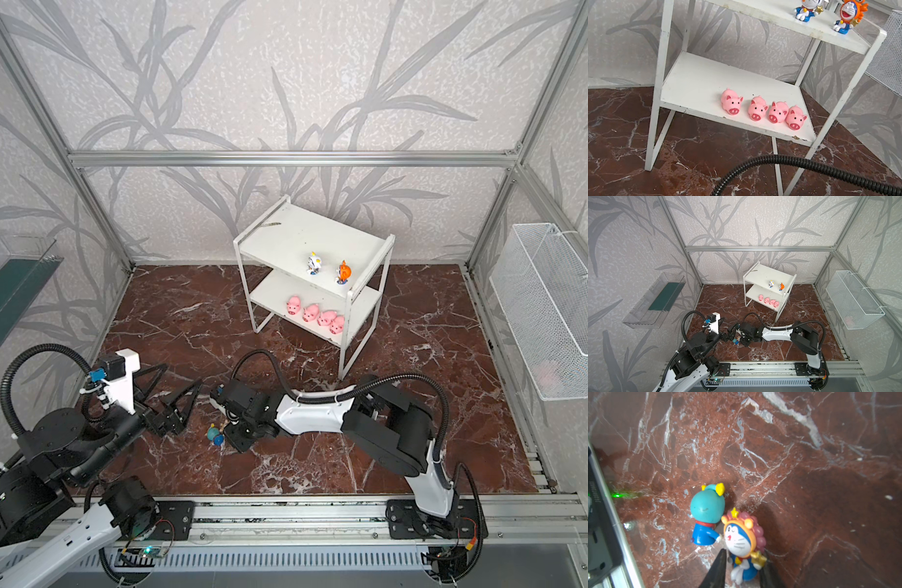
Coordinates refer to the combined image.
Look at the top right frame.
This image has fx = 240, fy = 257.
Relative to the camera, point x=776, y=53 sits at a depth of 95.5 centimetres.
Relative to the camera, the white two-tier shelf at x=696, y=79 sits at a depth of 47.2 centimetres.
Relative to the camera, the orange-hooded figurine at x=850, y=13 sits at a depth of 34.5 centimetres.
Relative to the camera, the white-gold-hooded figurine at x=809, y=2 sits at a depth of 33.4 centimetres.
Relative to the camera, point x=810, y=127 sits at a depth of 46.5 centimetres.
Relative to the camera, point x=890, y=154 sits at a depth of 80.9 centimetres.
